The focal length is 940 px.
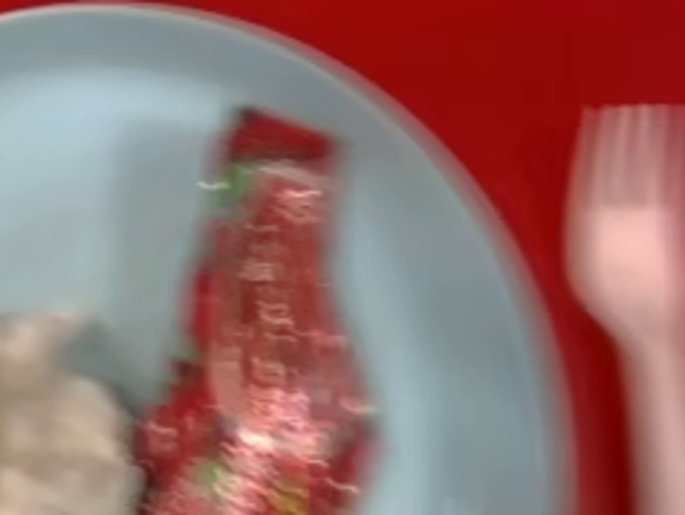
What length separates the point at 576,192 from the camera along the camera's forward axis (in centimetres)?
24.7

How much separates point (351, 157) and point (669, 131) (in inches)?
3.50

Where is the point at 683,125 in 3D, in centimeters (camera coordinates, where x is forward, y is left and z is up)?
(26.2, -8.3, 3.3)

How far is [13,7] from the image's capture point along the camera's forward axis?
211 mm

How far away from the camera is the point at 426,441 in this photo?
0.221 metres

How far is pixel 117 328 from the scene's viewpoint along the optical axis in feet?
0.673

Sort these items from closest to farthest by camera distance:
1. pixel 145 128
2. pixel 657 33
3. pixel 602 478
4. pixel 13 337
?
pixel 13 337
pixel 145 128
pixel 602 478
pixel 657 33

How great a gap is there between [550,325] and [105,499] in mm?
115

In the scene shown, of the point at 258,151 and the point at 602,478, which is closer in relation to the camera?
the point at 258,151

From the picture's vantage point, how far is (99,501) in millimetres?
186

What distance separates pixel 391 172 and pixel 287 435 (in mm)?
63

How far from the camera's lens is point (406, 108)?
239 millimetres

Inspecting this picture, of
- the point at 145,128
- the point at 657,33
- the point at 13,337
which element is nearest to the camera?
the point at 13,337

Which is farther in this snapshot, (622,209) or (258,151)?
(622,209)

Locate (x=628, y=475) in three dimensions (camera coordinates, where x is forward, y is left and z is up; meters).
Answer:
(0.240, -0.065, -0.052)

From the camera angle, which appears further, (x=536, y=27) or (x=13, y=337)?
(x=536, y=27)

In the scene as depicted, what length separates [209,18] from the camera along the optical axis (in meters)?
0.226

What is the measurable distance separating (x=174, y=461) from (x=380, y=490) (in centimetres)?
5.0

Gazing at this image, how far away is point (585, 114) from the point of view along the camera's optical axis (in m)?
0.254

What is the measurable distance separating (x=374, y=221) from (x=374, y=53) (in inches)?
1.77

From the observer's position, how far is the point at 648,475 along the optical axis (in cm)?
23.5

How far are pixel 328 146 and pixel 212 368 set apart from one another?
5.6cm

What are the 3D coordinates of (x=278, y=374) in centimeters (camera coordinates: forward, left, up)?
(20.4, 1.4, -2.5)
